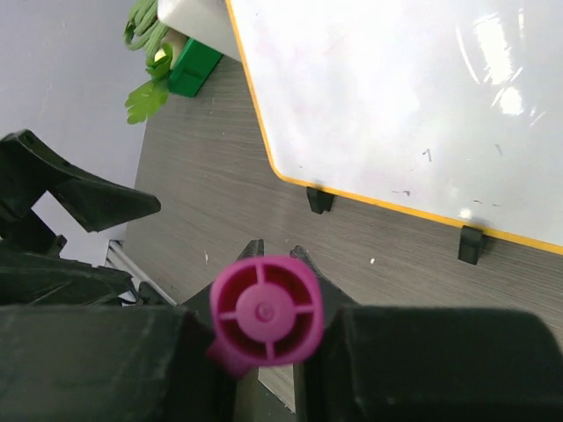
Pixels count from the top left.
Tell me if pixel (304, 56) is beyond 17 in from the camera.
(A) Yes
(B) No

(B) No

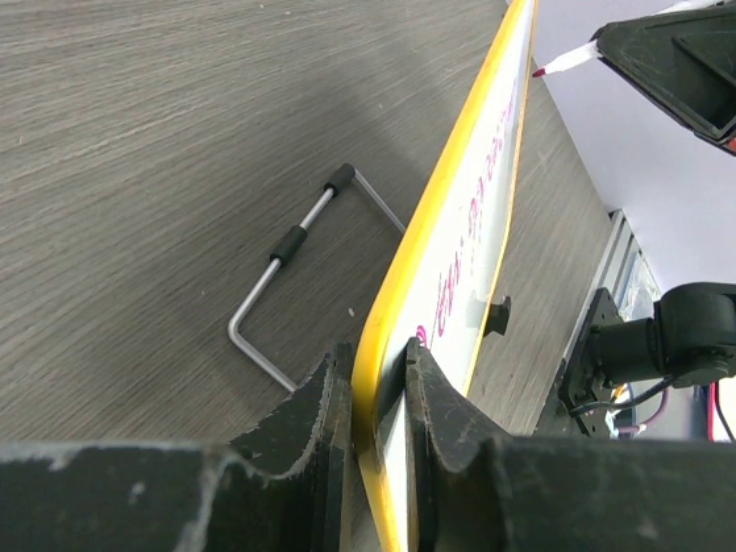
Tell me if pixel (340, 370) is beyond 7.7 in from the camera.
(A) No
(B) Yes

(A) No

